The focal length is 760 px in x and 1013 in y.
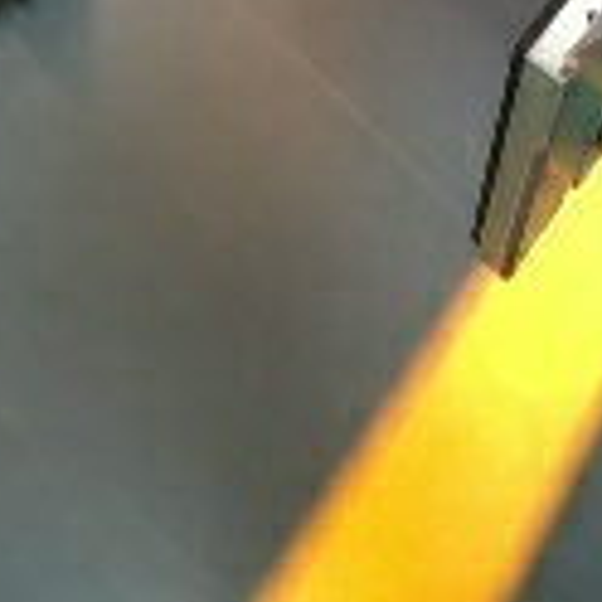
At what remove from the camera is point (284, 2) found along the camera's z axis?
276mm

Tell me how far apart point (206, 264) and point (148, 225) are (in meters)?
0.02

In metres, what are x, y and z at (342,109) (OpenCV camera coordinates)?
(0.014, -0.050, 0.259)

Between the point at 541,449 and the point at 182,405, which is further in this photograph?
the point at 182,405

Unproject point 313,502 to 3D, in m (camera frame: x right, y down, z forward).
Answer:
(0.003, 0.041, 0.210)

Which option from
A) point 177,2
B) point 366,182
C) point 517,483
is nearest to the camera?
point 517,483

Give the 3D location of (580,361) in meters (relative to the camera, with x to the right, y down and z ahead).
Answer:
(0.068, 0.011, 0.187)

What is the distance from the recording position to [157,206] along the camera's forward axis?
0.24 meters

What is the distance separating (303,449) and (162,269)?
61 millimetres

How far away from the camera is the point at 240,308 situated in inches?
9.07

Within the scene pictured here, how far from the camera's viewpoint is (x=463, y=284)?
0.24 m

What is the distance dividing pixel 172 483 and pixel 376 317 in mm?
70

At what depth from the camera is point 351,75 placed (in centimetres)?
26.5

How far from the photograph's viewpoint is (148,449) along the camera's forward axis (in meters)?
0.21

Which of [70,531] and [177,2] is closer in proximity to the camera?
[70,531]

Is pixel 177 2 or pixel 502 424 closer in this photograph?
pixel 502 424

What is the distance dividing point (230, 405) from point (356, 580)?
6.5 centimetres

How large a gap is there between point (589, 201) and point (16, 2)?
0.20 metres

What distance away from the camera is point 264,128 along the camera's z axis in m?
0.26

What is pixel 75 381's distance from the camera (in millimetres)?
221

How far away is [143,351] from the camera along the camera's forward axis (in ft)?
0.74

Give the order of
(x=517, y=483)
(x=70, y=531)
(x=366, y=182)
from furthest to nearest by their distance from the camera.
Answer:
(x=366, y=182) > (x=70, y=531) > (x=517, y=483)

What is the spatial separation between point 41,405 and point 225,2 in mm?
129
